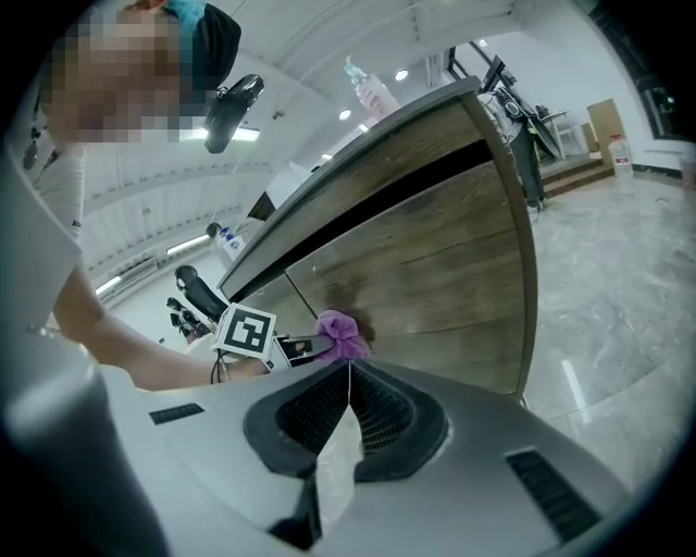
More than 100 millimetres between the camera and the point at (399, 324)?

Yes.

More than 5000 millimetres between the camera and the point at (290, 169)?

No.

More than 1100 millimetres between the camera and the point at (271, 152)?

Yes.

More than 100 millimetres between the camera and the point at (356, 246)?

Yes.

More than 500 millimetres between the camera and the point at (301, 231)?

No.

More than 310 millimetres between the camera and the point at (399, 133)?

No.

